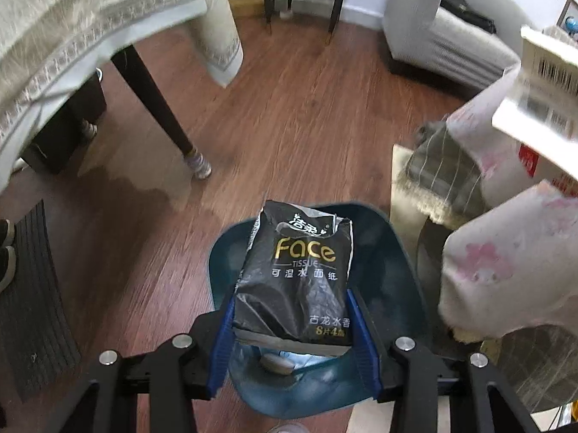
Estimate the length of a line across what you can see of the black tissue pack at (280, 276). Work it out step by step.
Physical size ≈ 4.7 cm
Endpoints: (240, 273), (347, 282)
Size in the image = √((347 - 240)² + (282 - 273)²) = 107 px
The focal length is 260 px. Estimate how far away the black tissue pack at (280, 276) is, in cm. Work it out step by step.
Distance from the camera = focal length × physical size / size in the image = 260 × 4.7 / 107 = 11.4 cm
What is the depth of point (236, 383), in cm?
21.6
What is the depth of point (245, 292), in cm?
10.7
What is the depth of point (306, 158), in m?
0.698
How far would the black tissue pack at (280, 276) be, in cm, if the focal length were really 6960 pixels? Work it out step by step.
Distance from the camera = focal length × physical size / size in the image = 6960 × 4.7 / 107 = 305.7 cm
